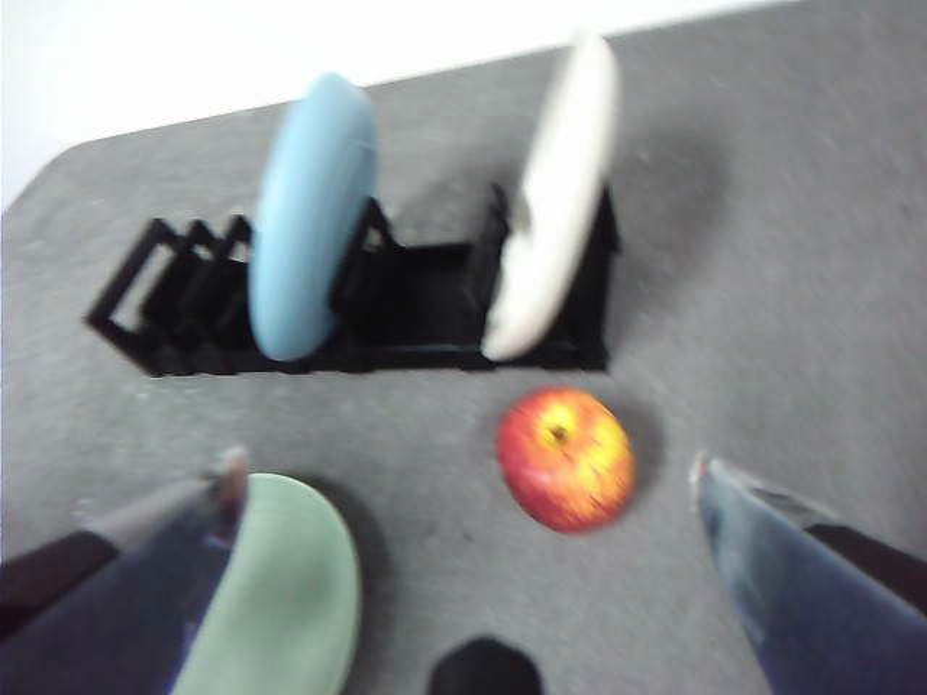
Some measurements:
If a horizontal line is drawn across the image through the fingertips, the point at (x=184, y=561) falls below it.
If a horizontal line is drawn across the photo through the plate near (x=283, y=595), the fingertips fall above it.
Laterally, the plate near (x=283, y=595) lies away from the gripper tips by 12 cm to the left.
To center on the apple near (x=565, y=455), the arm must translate right.
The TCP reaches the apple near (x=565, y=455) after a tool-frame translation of 5 cm to the right, 10 cm down and 17 cm forward.
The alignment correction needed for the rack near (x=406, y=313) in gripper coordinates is 5 cm to the left and 9 cm down.
